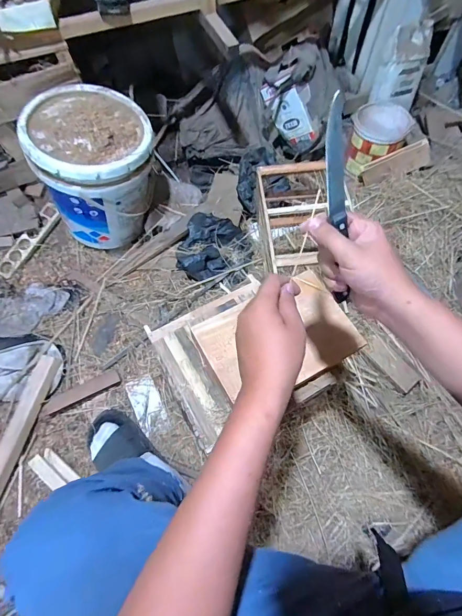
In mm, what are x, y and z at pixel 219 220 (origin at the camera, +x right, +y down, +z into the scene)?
(-36, -267, 1041)

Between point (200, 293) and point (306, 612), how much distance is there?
2.471 feet

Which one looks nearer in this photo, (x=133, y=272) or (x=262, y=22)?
(x=133, y=272)

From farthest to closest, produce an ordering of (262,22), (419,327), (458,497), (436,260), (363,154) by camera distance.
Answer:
(262,22) → (363,154) → (436,260) → (458,497) → (419,327)

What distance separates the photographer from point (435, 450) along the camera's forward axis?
0.813 m

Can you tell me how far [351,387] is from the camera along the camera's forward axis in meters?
0.869

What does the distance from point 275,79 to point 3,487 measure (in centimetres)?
135.1

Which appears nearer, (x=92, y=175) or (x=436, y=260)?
(x=92, y=175)

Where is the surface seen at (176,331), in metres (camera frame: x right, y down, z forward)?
(-0.110, 0.048, 0.694)

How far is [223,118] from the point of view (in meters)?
1.204

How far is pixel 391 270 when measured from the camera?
361 mm

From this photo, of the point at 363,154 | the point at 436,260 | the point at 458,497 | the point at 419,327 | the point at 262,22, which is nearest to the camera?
the point at 419,327

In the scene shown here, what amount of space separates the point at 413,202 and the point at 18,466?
4.210 ft

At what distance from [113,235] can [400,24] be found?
114.4 centimetres

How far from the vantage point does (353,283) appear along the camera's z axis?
0.377 meters

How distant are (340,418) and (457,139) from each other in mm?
1090

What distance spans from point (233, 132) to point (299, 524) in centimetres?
119.6

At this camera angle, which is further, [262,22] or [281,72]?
[262,22]

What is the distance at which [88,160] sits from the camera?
31.36 inches

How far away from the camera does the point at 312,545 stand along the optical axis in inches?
27.62

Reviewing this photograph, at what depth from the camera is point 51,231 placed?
1086 millimetres

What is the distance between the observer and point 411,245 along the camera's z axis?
1.031 metres

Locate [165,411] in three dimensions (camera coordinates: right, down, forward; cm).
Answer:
(-16.2, 25.5, 84.5)
